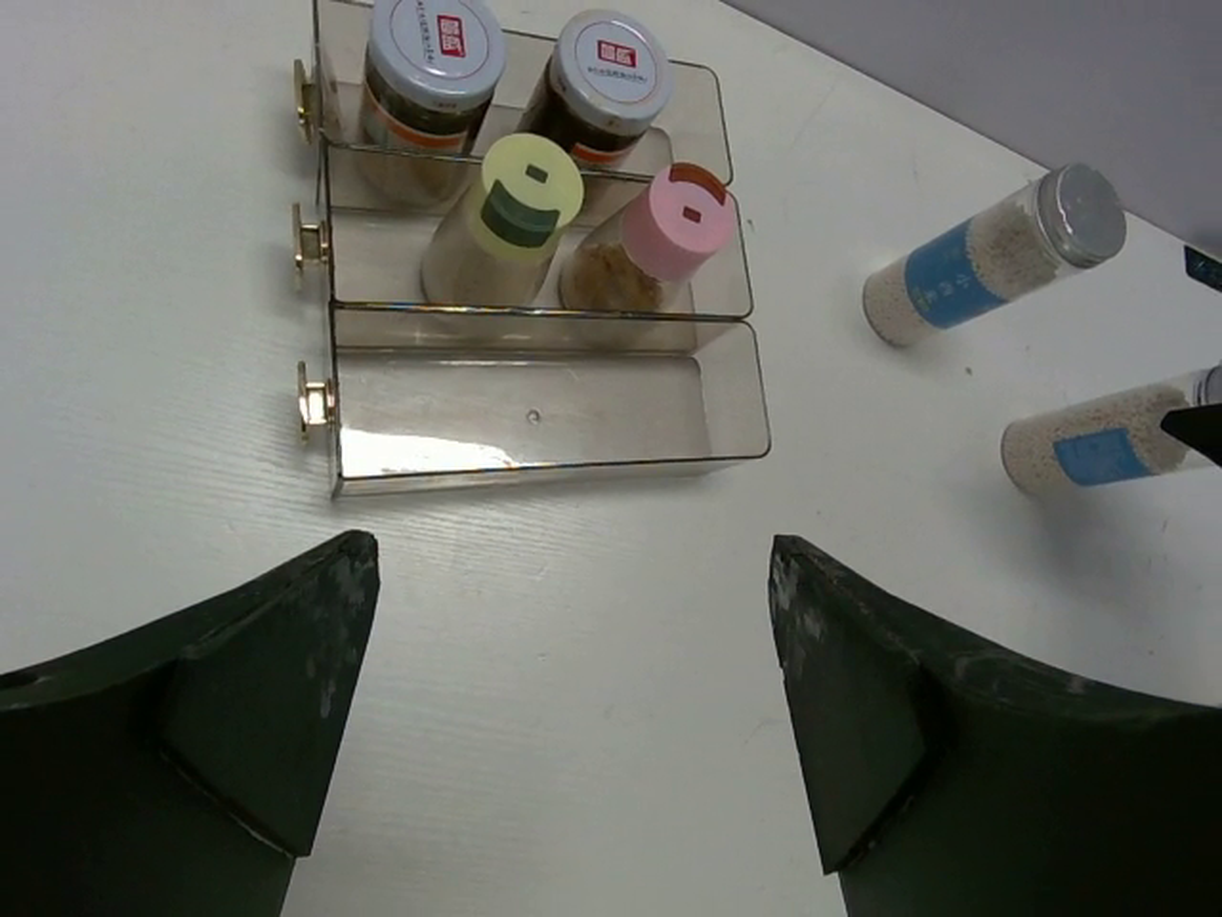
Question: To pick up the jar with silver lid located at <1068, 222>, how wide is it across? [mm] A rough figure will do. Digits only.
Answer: 55

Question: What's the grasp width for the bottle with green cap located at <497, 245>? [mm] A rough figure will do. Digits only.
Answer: 50

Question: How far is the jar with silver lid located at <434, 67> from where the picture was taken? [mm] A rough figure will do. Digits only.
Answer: 330

